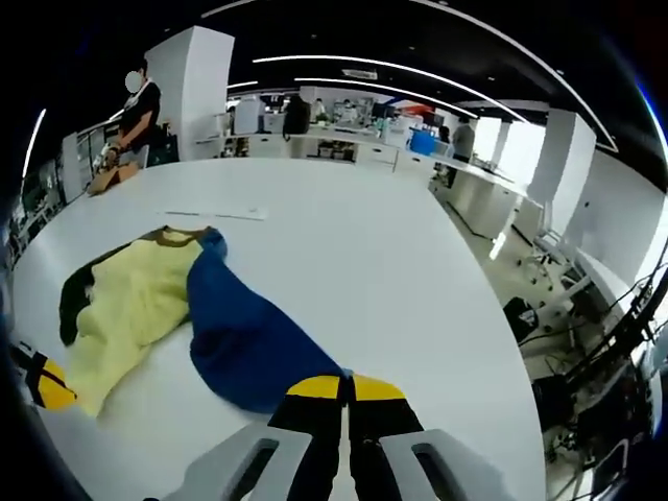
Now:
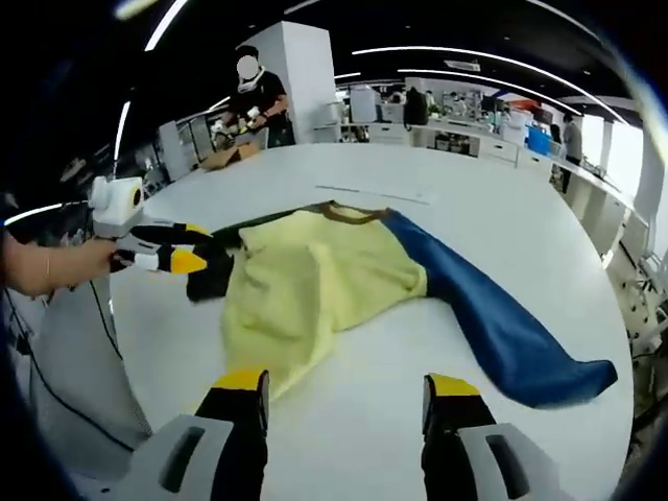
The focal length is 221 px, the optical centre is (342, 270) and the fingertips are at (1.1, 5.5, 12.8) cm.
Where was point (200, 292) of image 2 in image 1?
[67, 333]
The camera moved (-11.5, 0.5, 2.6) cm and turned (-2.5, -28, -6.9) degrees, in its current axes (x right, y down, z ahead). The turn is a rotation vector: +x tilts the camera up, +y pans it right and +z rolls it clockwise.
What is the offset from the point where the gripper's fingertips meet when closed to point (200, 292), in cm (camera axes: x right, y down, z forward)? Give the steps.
Match in image 1: (67, 333)
Lens distortion: too large to triangulate
Depth by eye ~ 27.4 cm
Right of the camera ~ -20.7 cm
Down from the camera ~ 3.3 cm
Offset = (right, down, depth) - fingertips = (-20.7, 3.3, 27.4) - (1.1, 5.5, 12.8) = (-21.8, -2.2, 14.6) cm
Is that point where the fingertips would close? no
